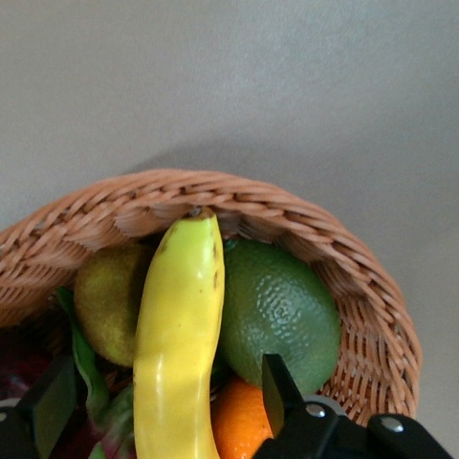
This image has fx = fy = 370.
What's the image-vertical offset of the banana from the gripper's line in the wrist camera? In centimetres, please. Use signs: + is down.
-2.8

Fingertips to the basket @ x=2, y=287: how far? In centimetres, please.
9.6

L/R offset to the banana from the tips? In centimetres, please. Use signs: + is right.
0.6

